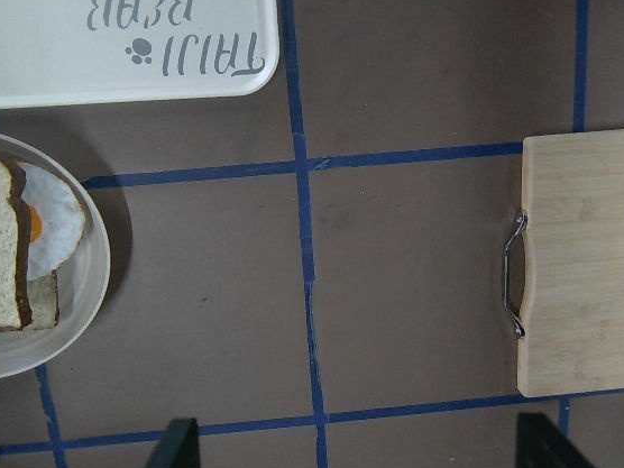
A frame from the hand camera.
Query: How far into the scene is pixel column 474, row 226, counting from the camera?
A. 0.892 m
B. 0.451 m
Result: B
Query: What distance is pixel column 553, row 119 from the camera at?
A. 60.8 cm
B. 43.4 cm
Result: B
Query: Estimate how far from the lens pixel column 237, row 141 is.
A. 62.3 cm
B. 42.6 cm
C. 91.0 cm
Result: B
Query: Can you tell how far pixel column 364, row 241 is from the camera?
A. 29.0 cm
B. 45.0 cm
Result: B
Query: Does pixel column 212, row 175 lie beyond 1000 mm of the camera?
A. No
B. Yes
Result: A
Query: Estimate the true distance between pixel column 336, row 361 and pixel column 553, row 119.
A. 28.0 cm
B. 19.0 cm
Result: A
